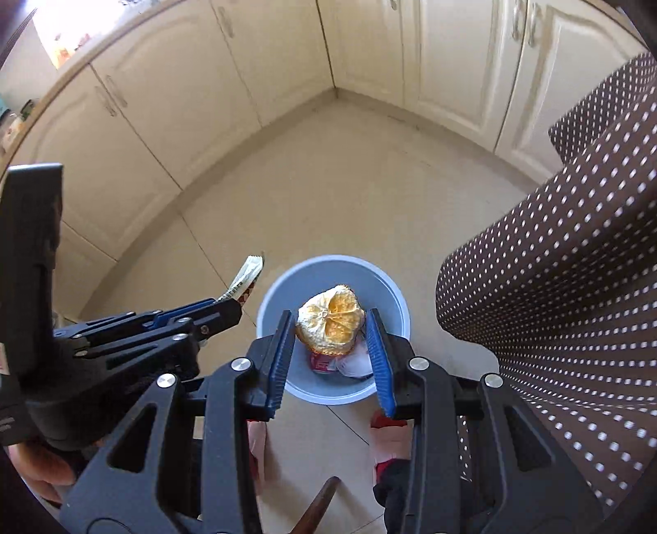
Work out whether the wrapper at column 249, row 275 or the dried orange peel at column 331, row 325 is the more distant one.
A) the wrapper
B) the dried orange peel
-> A)
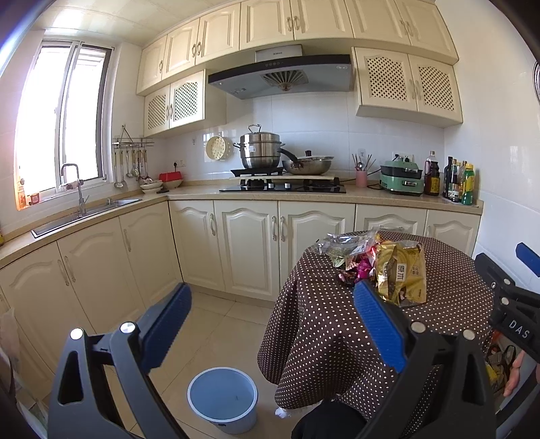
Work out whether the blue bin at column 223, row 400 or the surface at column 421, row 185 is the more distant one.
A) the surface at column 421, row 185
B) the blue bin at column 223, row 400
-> A)
